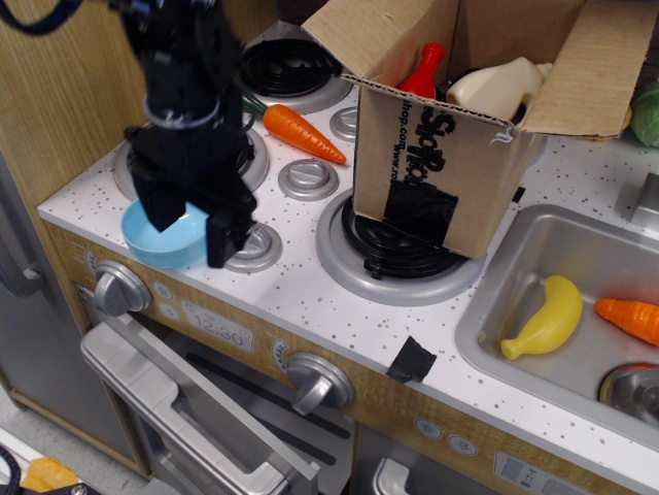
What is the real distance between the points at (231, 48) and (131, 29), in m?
0.049
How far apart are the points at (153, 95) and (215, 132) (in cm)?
4.1
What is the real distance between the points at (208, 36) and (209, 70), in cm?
1.8
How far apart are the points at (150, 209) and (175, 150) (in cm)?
7.1
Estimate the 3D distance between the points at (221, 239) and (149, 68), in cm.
10.6
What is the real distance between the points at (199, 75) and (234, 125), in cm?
5.2
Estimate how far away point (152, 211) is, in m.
0.408
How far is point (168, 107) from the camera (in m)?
0.328
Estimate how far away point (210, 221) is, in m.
0.366
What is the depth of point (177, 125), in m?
0.324
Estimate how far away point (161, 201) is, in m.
0.410
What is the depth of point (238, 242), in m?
0.408
